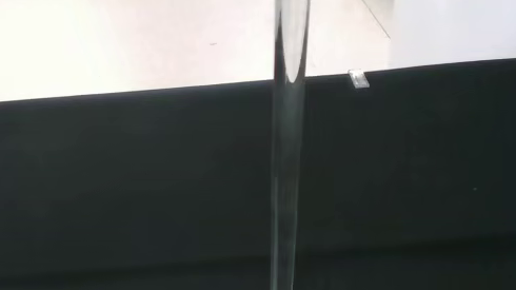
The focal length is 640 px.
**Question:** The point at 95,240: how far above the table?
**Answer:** Its height is 0.000 metres.

